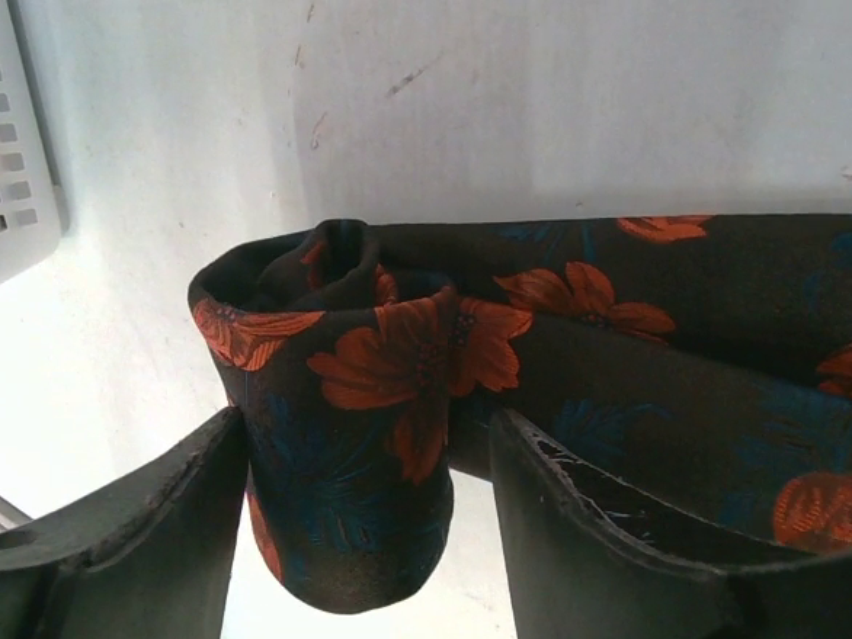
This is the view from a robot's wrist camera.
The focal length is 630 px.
- I need to know whether the flowered fabric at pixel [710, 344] is less than 41mm from the hand's fingertips.
- no
